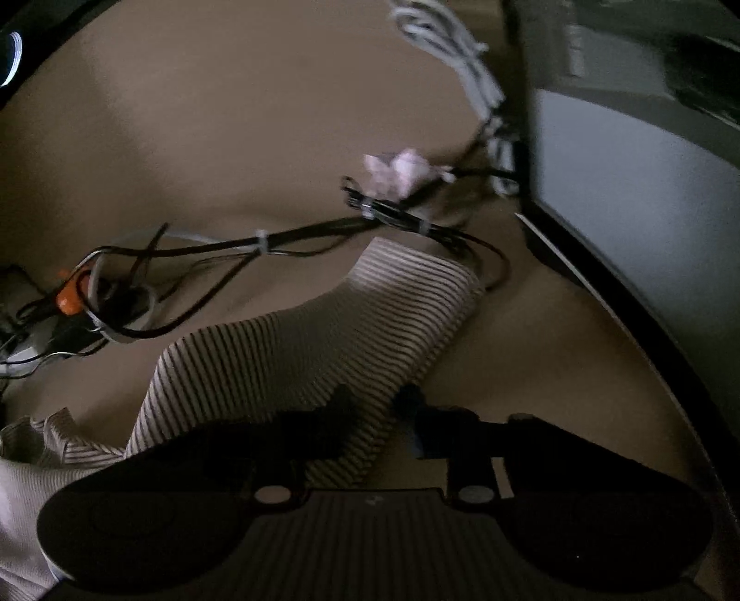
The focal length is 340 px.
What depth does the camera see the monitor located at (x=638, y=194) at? I'd estimate 12.0cm.
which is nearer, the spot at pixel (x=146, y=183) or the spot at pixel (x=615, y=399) The spot at pixel (x=615, y=399) sits closer.
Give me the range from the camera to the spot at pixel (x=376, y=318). 15.4cm from the camera.
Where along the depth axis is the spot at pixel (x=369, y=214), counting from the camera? I'd estimate 26.7cm.
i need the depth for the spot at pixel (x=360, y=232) 27.8cm, roughly.
